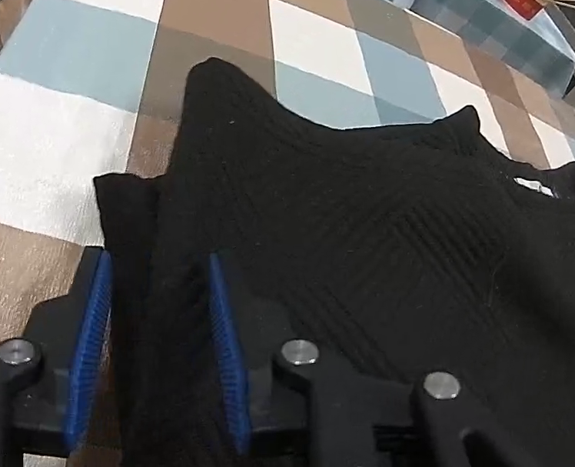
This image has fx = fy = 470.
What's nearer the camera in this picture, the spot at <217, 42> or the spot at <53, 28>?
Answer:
the spot at <53, 28>
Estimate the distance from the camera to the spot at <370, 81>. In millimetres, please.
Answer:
311 millimeters
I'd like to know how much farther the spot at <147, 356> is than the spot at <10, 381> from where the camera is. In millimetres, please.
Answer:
73 millimeters
